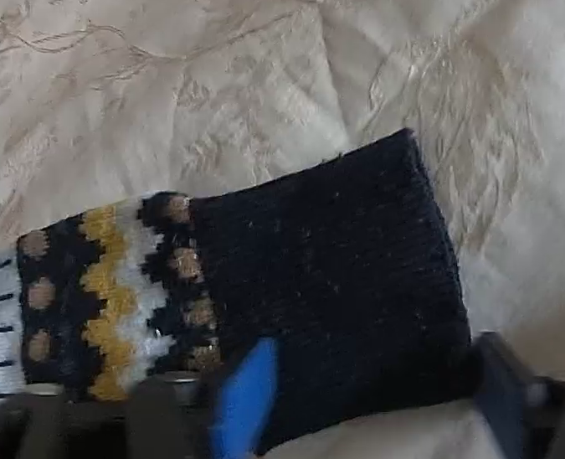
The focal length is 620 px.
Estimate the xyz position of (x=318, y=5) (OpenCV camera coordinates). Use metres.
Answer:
(0.009, -0.065, 0.172)

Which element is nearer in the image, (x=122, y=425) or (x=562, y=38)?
(x=122, y=425)

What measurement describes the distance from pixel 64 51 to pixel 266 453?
25.5 cm

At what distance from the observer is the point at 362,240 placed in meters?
0.142

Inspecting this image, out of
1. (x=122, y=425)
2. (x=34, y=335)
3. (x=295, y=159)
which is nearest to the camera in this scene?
(x=122, y=425)

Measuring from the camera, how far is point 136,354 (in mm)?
165

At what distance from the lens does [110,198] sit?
0.188m

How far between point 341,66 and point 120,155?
7.8cm

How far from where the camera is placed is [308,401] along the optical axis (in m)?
0.140

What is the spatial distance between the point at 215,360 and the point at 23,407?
0.072m

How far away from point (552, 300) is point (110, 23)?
27.4cm

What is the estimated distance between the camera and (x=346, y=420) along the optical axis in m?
0.138

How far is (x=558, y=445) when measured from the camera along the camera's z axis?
0.071 metres

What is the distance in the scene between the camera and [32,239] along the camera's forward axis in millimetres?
197

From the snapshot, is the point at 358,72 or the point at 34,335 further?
the point at 34,335

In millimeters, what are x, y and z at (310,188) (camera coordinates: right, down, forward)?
(7, -10, 151)

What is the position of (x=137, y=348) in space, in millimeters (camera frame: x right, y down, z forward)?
(-40, 32, 165)

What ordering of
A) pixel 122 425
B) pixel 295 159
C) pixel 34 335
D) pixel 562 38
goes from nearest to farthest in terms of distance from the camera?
pixel 122 425 → pixel 562 38 → pixel 295 159 → pixel 34 335

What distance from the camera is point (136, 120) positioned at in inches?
7.73

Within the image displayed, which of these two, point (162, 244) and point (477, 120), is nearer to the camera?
point (477, 120)

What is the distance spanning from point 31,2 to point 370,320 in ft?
1.098

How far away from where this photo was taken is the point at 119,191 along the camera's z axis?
0.616ft

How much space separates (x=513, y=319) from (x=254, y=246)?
0.213 ft
